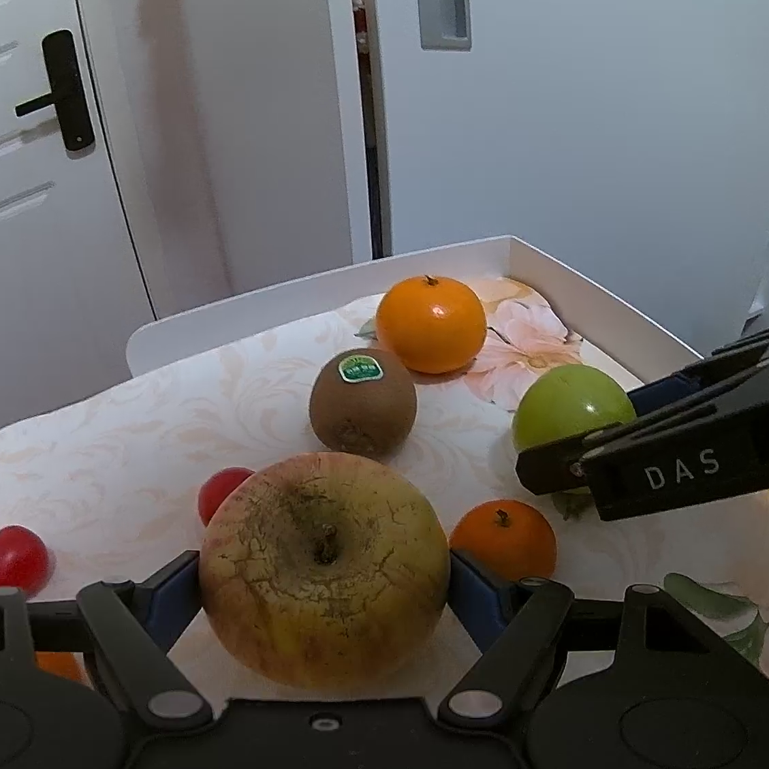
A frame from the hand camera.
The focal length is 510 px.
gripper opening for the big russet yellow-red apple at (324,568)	7 centimeters
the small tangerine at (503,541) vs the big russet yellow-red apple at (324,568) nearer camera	the big russet yellow-red apple
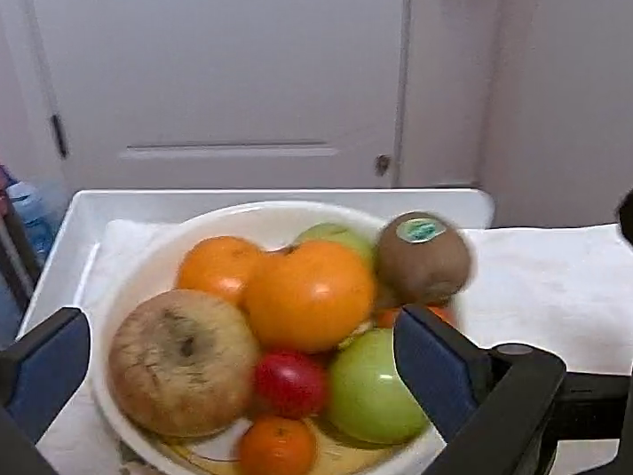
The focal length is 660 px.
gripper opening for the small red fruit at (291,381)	3 centimeters
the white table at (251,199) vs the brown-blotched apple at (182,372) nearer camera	the brown-blotched apple
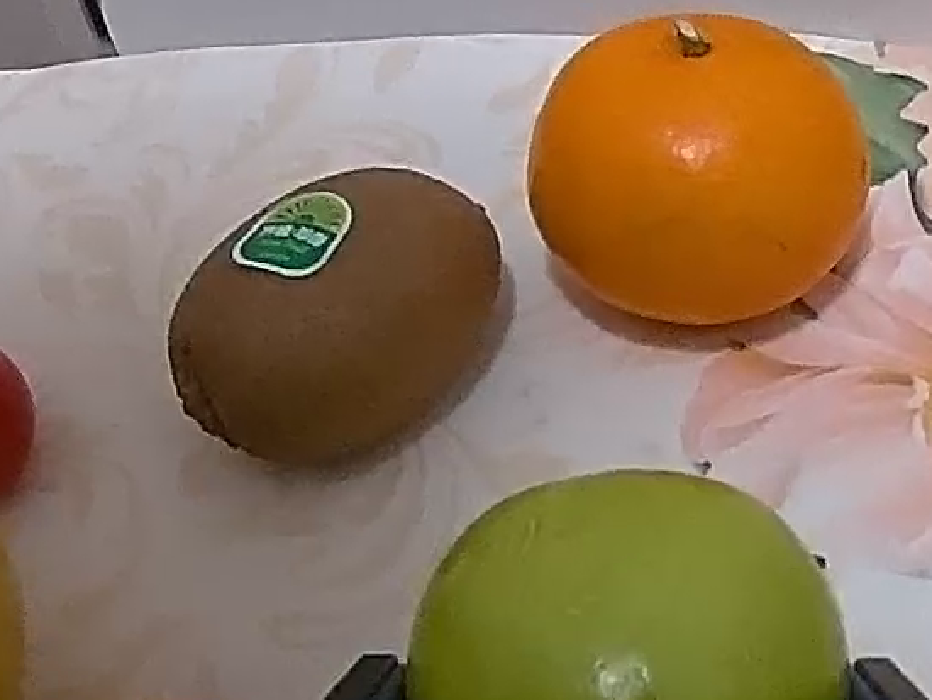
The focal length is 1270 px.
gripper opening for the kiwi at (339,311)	6 centimeters
